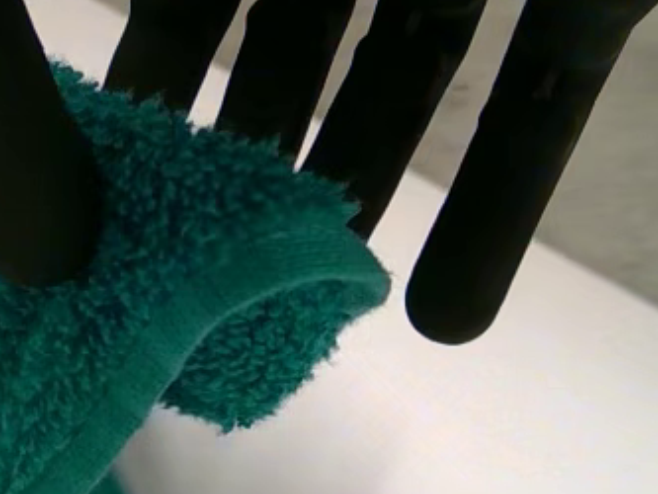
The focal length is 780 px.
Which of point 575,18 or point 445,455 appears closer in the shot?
point 575,18

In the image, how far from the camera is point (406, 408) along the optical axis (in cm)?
34.7

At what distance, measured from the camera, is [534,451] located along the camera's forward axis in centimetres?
36.6

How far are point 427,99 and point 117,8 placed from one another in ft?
2.14

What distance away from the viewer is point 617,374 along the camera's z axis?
501 mm

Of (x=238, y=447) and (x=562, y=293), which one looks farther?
(x=562, y=293)

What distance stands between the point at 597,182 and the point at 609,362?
18.8 centimetres

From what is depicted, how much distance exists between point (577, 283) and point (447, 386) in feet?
0.91

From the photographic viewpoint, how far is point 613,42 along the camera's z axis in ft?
0.41

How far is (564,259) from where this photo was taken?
661 millimetres

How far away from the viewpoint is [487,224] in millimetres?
132

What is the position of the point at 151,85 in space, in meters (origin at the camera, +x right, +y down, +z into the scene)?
(-0.032, -0.029, 0.140)

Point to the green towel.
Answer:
(80, 362)

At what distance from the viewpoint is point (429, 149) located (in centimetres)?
67.7

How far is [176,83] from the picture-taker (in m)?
0.14

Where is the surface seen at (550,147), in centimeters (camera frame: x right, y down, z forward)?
(3.4, -1.5, 13.1)

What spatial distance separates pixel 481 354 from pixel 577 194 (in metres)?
0.27

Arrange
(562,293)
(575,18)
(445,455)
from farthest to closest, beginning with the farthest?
(562,293)
(445,455)
(575,18)
